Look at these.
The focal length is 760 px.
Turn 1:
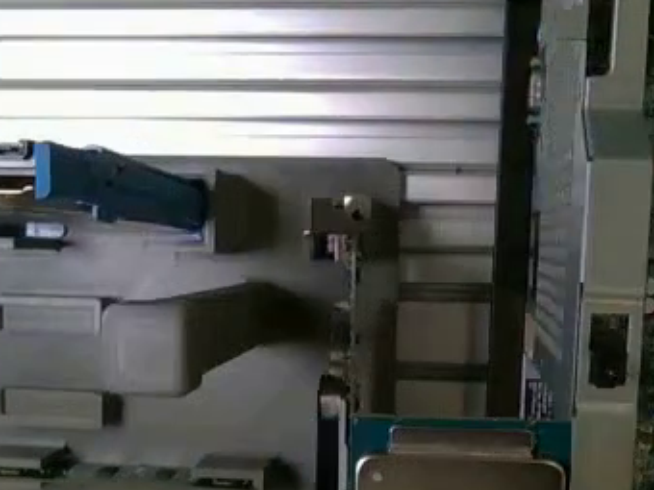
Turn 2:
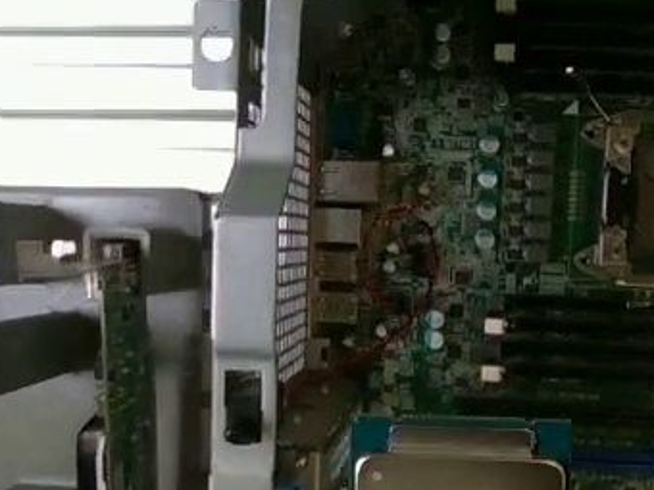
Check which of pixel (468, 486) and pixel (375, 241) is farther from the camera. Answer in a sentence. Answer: Between pixel (375, 241) and pixel (468, 486), the one that lies farther from the camera is pixel (375, 241).
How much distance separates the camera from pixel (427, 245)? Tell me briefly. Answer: The scene depth at pixel (427, 245) is 345 mm.
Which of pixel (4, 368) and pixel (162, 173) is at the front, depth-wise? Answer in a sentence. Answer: The nearer to the camera, of pixel (4, 368) and pixel (162, 173), is pixel (4, 368).
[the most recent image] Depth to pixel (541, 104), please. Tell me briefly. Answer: The camera is separated from pixel (541, 104) by 336 mm.
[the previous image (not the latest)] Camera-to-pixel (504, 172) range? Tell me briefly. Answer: The distance from the camera to pixel (504, 172) is 341 mm.
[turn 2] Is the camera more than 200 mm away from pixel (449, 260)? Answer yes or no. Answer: yes
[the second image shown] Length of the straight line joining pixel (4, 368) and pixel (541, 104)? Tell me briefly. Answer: The Euclidean distance from pixel (4, 368) to pixel (541, 104) measures 257 mm.
